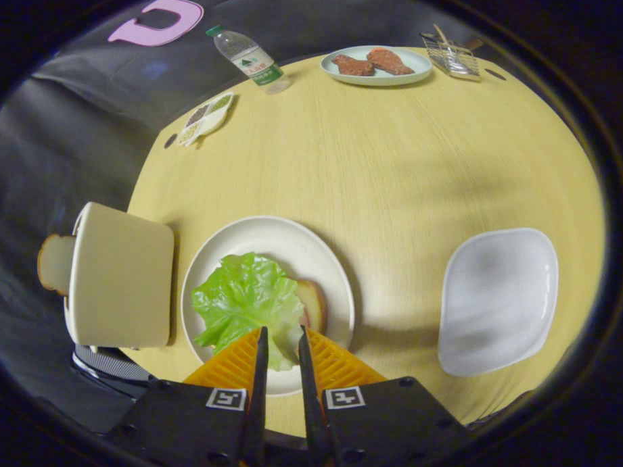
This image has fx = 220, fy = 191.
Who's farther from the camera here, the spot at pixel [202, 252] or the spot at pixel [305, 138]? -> The spot at pixel [305, 138].
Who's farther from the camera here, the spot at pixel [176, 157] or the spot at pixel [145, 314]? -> The spot at pixel [176, 157].
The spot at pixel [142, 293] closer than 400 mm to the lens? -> Yes.
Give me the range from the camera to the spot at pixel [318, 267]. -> 209 mm.
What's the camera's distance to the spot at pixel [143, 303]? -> 233 mm.
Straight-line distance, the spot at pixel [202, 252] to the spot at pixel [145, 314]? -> 148 mm.
